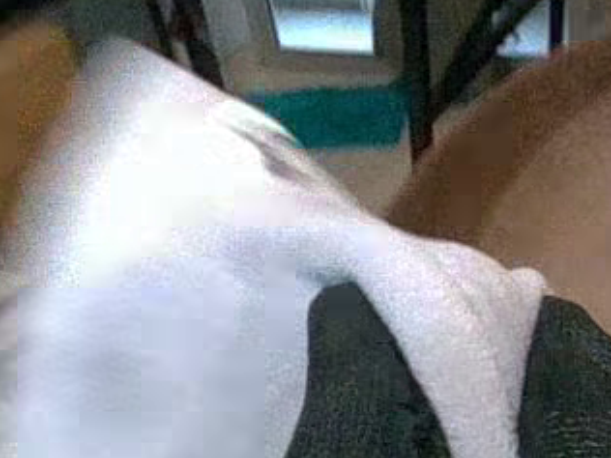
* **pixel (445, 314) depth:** 7.1 cm.
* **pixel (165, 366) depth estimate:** 11.8 cm.
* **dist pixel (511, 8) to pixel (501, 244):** 65.3 cm.
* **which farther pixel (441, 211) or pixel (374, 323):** Pixel (441, 211).
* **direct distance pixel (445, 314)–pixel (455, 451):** 1.3 cm.
